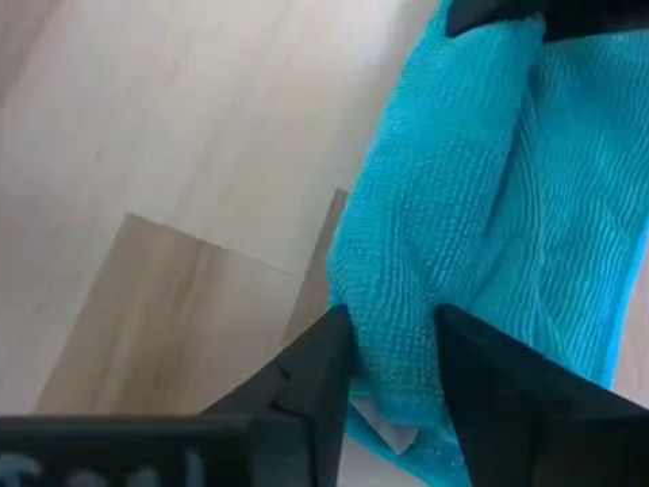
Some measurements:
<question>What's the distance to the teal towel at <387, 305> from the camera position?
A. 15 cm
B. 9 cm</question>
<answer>B</answer>
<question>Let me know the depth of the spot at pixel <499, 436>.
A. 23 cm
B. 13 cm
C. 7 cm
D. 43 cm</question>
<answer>C</answer>
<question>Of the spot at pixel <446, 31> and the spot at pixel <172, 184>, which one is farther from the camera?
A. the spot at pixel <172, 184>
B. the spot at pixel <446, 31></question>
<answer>B</answer>
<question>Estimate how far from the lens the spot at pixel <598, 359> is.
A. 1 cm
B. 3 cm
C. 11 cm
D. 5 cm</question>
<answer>C</answer>
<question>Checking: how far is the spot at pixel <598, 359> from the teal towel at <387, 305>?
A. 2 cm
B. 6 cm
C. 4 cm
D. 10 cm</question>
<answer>B</answer>
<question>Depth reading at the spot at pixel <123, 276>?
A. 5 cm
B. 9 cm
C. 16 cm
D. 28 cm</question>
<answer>B</answer>
